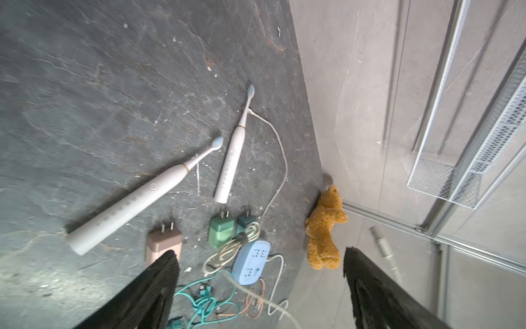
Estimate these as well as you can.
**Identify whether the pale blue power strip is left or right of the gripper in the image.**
left

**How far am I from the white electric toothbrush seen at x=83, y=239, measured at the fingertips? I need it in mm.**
206

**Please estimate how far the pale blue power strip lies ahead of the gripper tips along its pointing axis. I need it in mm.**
217

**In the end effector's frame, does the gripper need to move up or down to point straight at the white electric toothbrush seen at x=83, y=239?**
down

